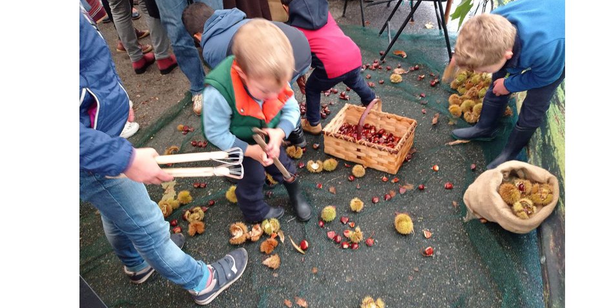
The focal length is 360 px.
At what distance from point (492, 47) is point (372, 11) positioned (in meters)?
3.42

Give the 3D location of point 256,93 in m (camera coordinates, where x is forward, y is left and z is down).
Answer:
(1.50, 0.20, -0.25)

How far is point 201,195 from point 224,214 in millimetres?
265

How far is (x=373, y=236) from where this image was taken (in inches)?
84.4

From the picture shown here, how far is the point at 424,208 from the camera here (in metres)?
2.26

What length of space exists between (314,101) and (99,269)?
1.78m

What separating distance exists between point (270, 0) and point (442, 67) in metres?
2.06

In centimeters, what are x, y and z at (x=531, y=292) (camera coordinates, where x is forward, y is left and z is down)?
(179, -118, 72)

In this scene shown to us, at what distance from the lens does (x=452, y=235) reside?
209 centimetres

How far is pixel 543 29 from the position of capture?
1.73 meters

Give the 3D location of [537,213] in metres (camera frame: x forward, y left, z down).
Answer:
(1.79, -1.20, 0.31)

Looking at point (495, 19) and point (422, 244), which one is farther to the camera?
point (422, 244)

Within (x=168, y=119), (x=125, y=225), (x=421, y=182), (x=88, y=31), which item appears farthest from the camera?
(x=168, y=119)

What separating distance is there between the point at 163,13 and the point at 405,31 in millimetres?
2755

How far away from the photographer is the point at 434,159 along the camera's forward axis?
2593 millimetres

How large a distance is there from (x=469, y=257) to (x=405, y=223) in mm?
398

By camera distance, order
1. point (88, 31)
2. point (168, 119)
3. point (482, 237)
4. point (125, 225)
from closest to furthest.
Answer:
point (88, 31) < point (125, 225) < point (482, 237) < point (168, 119)

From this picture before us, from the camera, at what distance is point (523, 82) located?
6.51ft

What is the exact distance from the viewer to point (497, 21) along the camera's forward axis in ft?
5.72

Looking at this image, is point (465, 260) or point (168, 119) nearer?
point (465, 260)

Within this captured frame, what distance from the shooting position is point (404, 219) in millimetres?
2102

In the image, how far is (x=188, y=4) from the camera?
2.81m
